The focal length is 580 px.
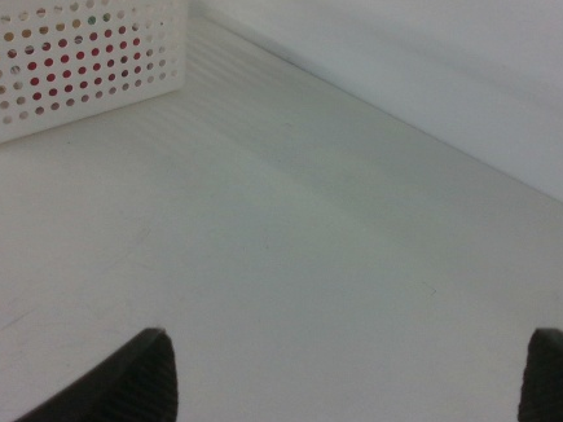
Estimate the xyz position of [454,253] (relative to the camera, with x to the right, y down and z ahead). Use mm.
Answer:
(160, 39, 530)

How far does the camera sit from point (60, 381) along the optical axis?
15.83 inches

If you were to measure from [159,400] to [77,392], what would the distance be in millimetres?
21

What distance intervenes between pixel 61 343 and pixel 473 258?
348mm

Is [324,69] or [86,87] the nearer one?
[86,87]

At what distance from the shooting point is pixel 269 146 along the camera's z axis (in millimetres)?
641

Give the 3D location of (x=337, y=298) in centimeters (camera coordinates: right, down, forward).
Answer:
(4.6, 7.2, 47.7)

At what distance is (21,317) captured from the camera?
1.442ft

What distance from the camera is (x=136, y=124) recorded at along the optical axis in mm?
650

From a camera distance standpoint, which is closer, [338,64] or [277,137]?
[277,137]

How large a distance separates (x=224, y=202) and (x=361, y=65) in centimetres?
28.0

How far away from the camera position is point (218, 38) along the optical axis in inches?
33.20

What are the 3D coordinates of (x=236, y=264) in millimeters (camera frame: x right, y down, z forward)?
(-38, 45, 499)

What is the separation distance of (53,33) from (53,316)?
0.27m

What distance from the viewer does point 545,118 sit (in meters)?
0.57

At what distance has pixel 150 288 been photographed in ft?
1.55

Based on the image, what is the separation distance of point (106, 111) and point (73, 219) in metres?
0.18

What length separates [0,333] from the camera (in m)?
0.43

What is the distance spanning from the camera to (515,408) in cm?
40.6

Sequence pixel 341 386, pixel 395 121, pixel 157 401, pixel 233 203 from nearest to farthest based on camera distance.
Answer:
1. pixel 157 401
2. pixel 341 386
3. pixel 233 203
4. pixel 395 121

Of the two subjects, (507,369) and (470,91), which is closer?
(507,369)

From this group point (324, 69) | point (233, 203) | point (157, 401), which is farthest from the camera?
point (324, 69)

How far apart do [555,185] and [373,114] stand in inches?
9.05
